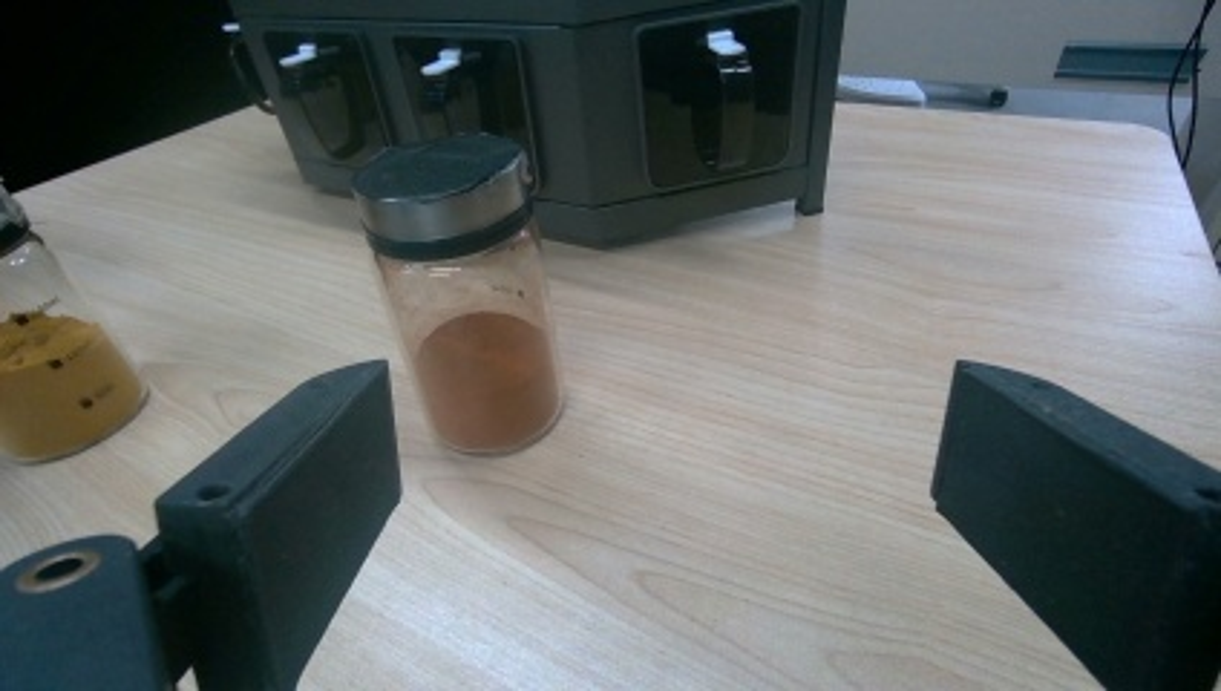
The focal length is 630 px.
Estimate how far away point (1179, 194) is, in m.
0.359
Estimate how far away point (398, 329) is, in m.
0.215
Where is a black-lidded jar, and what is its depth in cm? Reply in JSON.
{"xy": [465, 303], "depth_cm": 20.2}
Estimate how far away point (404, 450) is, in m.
0.244
